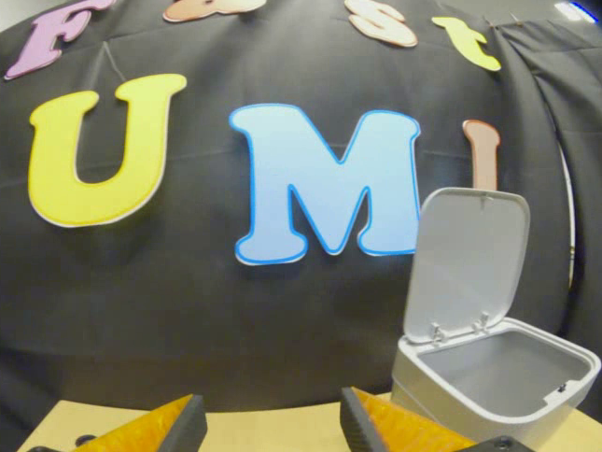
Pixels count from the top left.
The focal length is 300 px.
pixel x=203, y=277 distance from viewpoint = 0.496 m
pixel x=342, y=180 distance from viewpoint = 0.553 m
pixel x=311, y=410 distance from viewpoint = 0.520 m
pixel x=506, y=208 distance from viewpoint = 0.349 m
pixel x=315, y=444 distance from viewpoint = 0.406 m
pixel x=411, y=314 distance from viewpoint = 0.324 m
